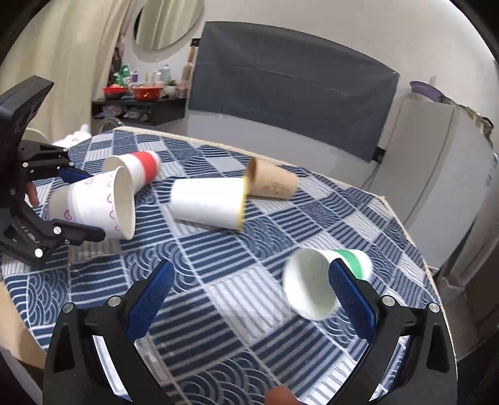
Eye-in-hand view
The brown cup — how long is it in inches? Return JSON.
=> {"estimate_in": 4.0}
Find the true width of the brown cup. (Unit: inches) Return JSON.
=> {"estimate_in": 2.2}
